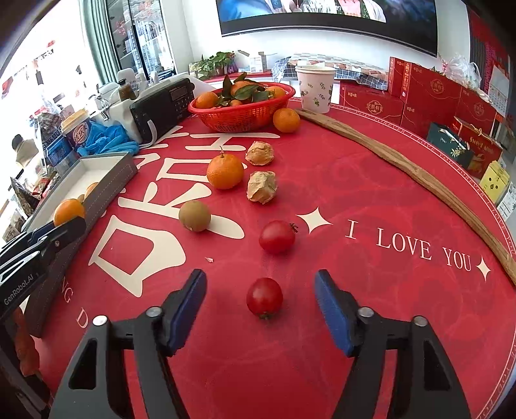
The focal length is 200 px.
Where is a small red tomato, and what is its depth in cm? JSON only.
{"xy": [264, 300], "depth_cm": 10.2}
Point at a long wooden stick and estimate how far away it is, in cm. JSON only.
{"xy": [384, 151], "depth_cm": 20.1}
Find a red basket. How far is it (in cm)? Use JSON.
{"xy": [242, 118], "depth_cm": 24.0}
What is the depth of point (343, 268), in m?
0.128
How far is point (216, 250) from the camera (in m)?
0.150
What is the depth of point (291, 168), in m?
0.204
